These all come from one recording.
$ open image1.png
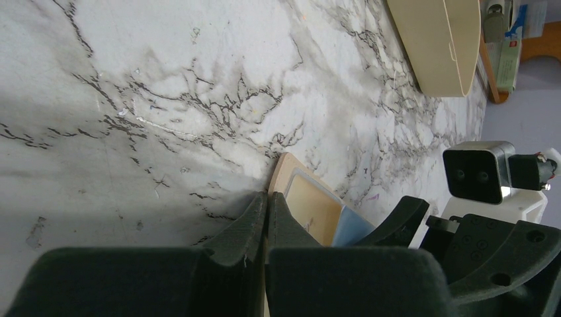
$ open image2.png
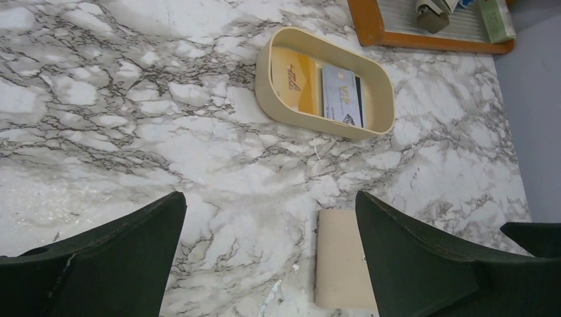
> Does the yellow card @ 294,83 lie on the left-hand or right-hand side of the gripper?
Right
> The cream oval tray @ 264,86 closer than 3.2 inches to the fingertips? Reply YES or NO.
NO
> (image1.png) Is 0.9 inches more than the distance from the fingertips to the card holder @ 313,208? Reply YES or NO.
NO
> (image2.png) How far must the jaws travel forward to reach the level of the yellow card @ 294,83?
8.3 inches
